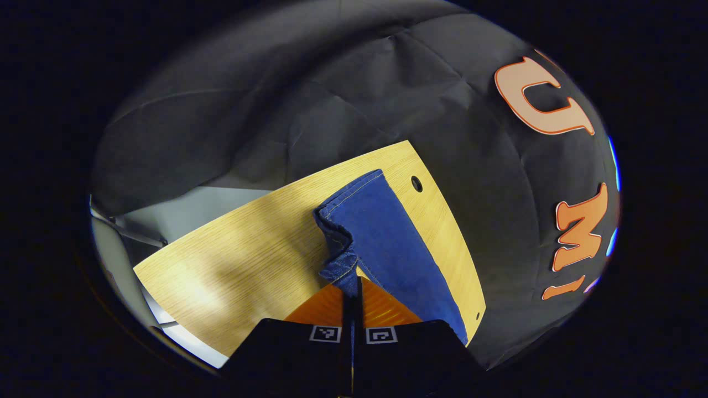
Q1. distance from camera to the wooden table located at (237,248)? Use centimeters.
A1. 19.5 cm

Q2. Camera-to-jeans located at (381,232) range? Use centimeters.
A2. 36.3 cm

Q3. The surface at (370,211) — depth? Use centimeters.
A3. 36.3 cm

